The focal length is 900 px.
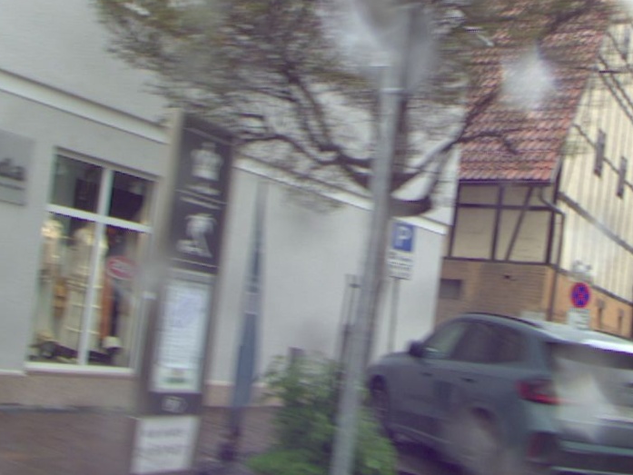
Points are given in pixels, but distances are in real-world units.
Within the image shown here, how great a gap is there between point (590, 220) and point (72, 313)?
50.1 feet

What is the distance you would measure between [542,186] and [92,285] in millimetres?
11065

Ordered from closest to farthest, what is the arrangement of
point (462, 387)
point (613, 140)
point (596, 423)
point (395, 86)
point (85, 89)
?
1. point (395, 86)
2. point (596, 423)
3. point (462, 387)
4. point (85, 89)
5. point (613, 140)

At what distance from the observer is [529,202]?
1971cm

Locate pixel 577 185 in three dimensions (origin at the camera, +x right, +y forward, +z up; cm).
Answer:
(602, 2056, 113)

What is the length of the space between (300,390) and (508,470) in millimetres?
1968

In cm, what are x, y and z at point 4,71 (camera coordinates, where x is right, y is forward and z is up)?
(-289, 859, 147)

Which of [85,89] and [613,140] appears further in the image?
[613,140]

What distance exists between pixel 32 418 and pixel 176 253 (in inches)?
134

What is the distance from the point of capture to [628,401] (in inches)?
291

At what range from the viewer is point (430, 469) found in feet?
30.4

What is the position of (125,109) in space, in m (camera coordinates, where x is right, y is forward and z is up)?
(-2.01, 9.70, 1.29)

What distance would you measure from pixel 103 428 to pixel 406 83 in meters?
4.63

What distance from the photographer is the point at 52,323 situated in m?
10.0

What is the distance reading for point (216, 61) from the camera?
6.32m

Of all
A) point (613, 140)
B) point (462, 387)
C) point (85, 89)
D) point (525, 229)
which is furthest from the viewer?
point (613, 140)

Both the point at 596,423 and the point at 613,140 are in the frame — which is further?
the point at 613,140

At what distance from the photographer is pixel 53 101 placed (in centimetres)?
909

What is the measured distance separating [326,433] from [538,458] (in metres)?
1.79

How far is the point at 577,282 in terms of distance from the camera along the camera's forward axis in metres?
19.3

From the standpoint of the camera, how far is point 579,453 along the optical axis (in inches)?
288

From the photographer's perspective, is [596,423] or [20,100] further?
[20,100]

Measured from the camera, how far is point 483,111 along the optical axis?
25.2 feet
